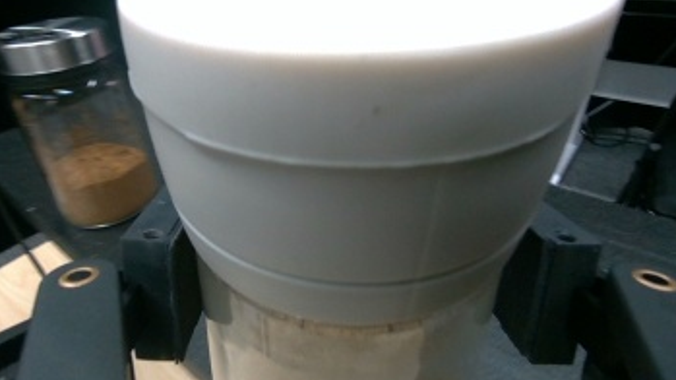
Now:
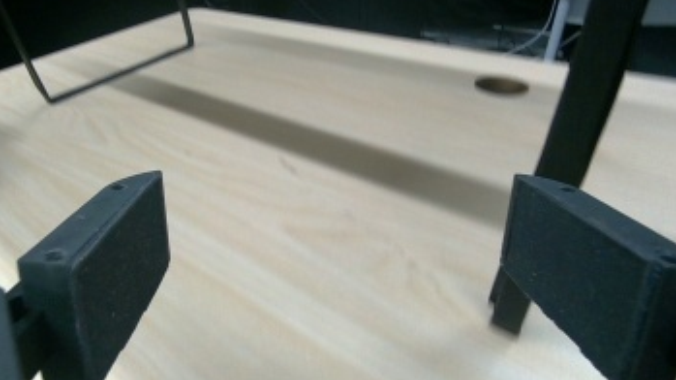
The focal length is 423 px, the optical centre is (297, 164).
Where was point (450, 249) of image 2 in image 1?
out of view
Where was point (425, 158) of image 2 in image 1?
out of view
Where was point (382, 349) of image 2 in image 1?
out of view
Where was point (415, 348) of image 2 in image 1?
out of view
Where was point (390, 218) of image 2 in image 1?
out of view
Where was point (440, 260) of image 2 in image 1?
out of view
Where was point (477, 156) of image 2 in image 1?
out of view
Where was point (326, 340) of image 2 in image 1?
out of view
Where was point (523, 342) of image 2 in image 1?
out of view
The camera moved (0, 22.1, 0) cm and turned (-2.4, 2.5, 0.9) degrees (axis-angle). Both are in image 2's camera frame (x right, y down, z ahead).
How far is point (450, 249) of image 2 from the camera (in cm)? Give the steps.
In image 1: out of view, so can't triangulate
Depth ≈ 13.7 cm
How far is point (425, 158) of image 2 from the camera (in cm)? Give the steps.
In image 1: out of view, so can't triangulate
Depth ≈ 18.2 cm
